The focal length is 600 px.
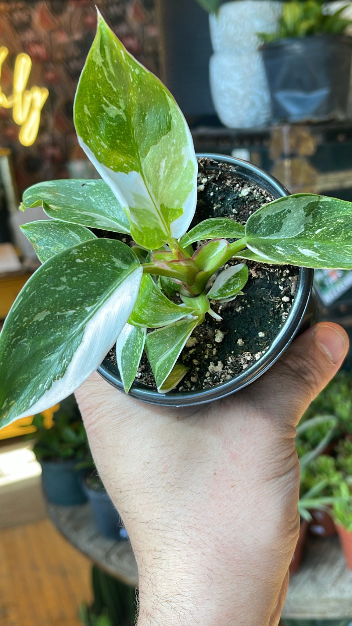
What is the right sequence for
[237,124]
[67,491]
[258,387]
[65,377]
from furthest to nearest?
[67,491], [237,124], [258,387], [65,377]

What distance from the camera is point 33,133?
9.53 feet

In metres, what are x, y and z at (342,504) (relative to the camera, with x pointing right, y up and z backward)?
(0.25, -0.29, -0.93)

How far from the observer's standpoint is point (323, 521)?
100 cm

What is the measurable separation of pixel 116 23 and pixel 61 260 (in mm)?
3041

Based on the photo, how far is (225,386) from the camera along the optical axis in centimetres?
37

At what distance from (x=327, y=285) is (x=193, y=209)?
0.50 m

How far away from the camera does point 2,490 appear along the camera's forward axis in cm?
252

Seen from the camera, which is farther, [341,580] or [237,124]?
[341,580]

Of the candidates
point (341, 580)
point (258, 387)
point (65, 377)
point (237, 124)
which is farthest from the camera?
point (341, 580)

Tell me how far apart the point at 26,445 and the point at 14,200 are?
3.83 ft

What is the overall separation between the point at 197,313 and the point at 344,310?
47 cm

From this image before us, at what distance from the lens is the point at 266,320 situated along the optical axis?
1.30 ft

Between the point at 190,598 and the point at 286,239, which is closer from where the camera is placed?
the point at 286,239

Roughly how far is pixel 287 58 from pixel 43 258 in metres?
0.42

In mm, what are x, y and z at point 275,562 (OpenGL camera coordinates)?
(75, -186, -462)

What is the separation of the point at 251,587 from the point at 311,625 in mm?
737

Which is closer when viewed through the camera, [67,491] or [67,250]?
[67,250]

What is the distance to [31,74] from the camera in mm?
2881

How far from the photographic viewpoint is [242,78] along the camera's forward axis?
2.34 ft

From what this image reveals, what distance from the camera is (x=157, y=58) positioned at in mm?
3016

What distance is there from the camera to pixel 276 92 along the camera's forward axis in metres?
0.67

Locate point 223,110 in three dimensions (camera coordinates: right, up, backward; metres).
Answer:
(0.06, 0.26, -0.75)
